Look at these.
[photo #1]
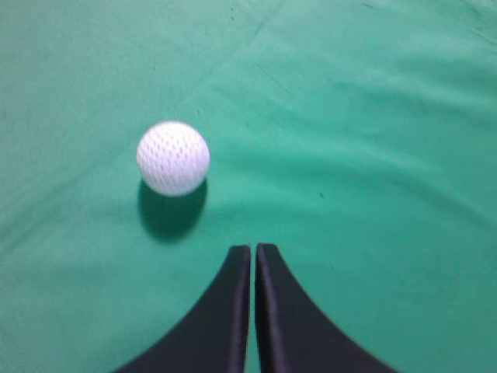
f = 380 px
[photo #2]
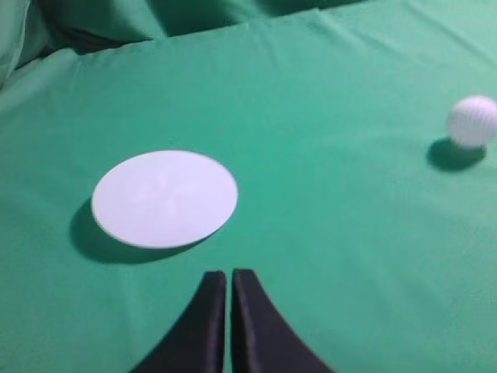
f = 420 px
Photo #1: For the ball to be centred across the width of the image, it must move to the right.
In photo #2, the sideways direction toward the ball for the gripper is right.
